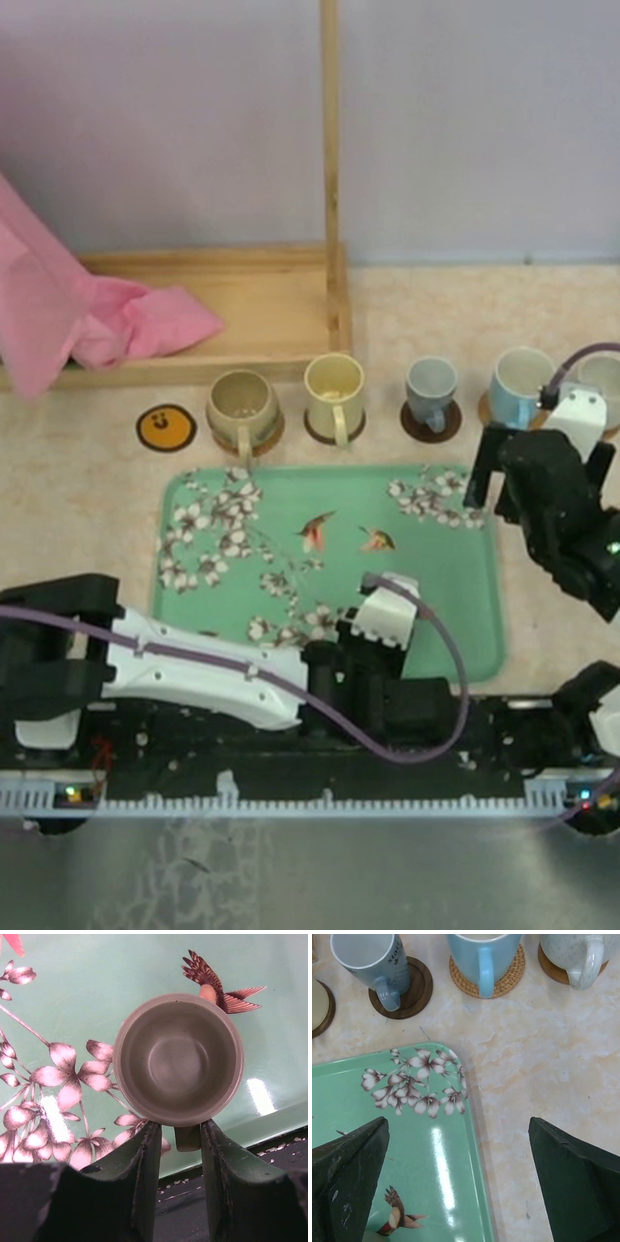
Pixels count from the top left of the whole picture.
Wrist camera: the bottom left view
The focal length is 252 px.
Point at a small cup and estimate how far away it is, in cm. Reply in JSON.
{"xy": [177, 1059], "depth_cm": 13.9}
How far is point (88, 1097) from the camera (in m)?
0.180
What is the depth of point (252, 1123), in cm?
18.0
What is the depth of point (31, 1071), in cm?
17.9
